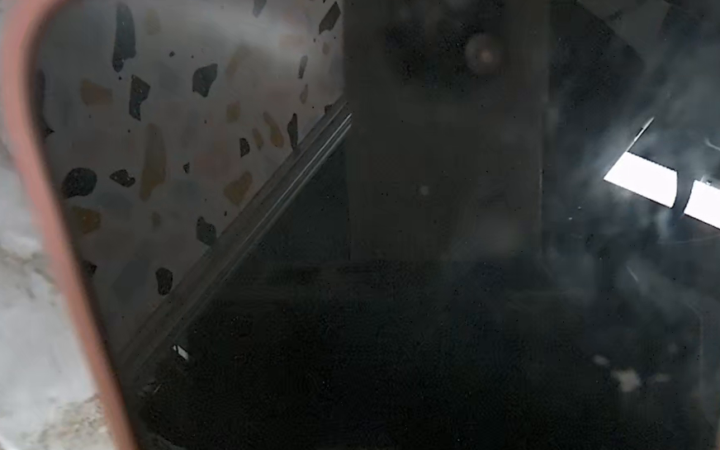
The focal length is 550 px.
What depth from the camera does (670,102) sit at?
0.05 meters

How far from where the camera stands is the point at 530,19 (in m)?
0.05

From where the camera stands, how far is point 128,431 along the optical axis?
7.0 cm

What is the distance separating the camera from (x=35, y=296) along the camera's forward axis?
0.22m

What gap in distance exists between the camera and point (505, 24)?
0.05 metres

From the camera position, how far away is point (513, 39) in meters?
0.05
